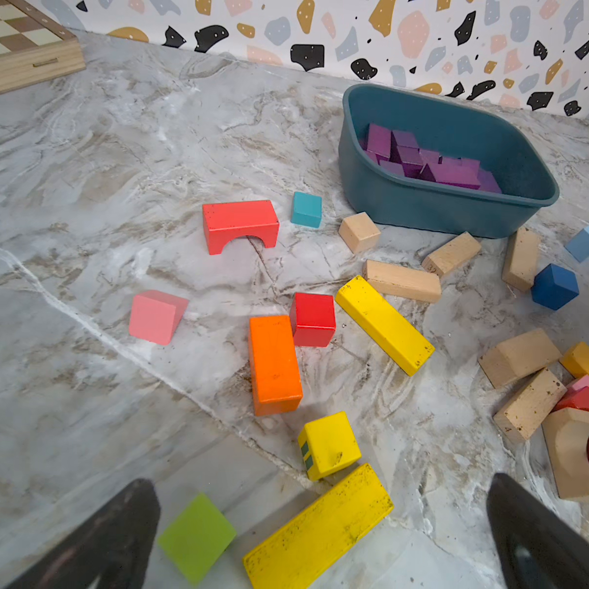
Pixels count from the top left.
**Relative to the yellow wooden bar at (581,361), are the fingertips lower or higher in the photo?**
Lower

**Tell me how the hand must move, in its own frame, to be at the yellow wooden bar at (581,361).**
Right by 24.1 centimetres, then down by 9.6 centimetres, then forward by 19.0 centimetres

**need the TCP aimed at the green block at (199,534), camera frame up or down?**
Down

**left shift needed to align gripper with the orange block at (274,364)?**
Yes

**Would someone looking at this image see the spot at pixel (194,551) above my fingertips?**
No

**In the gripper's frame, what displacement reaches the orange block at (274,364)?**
Left by 3.2 centimetres, then down by 4.1 centimetres, then forward by 11.1 centimetres

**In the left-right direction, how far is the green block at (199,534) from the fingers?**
Left by 6.6 centimetres

